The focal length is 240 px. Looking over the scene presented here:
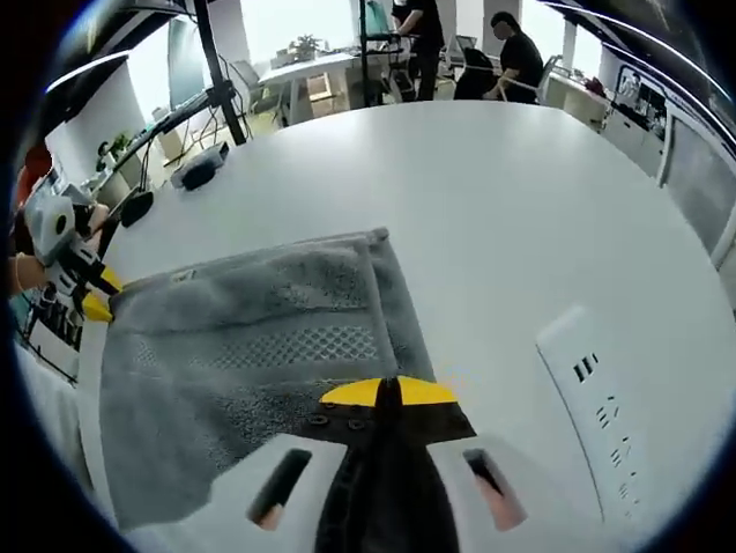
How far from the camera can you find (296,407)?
11.7 cm

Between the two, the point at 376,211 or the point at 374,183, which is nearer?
the point at 376,211

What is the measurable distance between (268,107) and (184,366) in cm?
229.1

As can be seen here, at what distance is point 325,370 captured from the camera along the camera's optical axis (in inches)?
4.95

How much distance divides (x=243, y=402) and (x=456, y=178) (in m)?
0.26

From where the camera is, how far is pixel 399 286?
0.510 ft

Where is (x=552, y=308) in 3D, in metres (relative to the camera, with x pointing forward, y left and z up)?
(0.134, -0.128, -0.024)

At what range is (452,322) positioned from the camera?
0.464ft

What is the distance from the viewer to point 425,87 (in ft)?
5.72

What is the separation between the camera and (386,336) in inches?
5.25

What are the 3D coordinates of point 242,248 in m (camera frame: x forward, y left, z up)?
(0.198, 0.113, 0.024)

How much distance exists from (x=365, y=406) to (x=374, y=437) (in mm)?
16

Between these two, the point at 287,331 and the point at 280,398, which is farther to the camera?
the point at 287,331

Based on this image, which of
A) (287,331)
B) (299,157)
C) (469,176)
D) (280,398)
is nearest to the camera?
(280,398)

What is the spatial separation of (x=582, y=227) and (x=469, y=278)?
154 mm

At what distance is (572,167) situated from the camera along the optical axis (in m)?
0.23

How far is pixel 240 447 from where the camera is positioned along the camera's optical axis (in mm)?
104

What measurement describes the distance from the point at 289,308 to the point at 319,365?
1.61 inches

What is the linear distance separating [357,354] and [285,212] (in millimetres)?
155

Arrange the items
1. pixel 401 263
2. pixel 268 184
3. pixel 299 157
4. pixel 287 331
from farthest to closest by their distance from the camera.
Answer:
1. pixel 299 157
2. pixel 268 184
3. pixel 401 263
4. pixel 287 331

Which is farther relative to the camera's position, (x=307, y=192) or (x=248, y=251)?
(x=307, y=192)

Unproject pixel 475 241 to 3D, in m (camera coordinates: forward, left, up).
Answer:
(0.174, -0.083, 0.027)

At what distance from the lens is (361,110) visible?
374 millimetres
